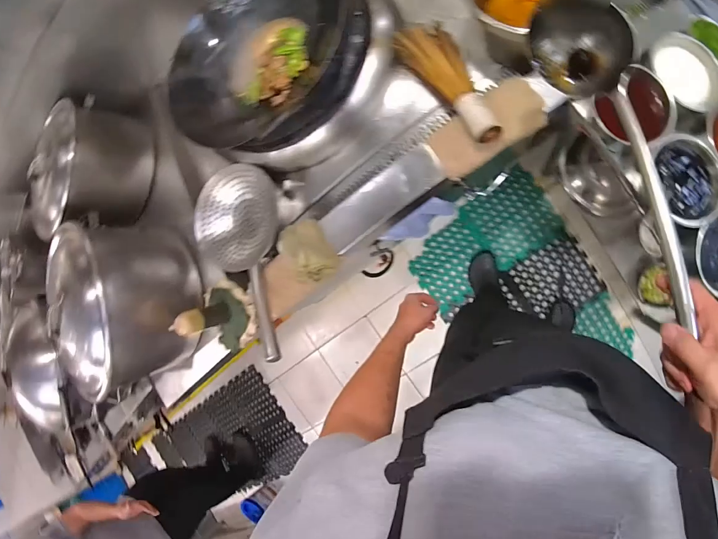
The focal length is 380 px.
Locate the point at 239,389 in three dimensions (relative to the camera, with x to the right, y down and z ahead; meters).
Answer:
(-0.595, 0.557, 1.690)

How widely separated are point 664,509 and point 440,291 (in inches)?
48.07

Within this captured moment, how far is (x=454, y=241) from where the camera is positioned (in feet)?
4.404

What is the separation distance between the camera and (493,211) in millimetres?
1264

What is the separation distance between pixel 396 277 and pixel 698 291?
3.645ft

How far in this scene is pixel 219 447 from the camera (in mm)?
1697

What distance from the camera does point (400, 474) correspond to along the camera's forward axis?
222 mm

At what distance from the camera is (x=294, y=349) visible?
1.536 meters

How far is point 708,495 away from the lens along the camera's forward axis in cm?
14.1

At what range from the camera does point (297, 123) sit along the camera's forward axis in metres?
0.679

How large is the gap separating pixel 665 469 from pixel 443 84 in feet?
2.078

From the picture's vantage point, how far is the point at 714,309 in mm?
233

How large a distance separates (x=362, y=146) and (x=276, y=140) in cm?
21.4

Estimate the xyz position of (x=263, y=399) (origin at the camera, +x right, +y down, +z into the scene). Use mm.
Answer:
(-465, 592, 1653)

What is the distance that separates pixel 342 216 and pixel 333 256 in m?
0.076

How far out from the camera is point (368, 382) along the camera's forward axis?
519 millimetres

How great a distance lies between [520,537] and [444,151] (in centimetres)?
64.8

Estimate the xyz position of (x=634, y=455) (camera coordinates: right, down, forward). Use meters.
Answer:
(0.193, 0.139, 0.194)
